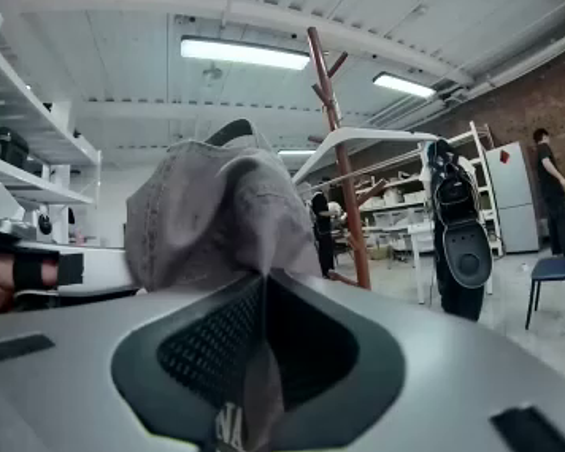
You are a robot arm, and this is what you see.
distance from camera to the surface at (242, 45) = 1.6 m
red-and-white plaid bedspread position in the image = no red-and-white plaid bedspread visible
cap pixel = (216, 218)
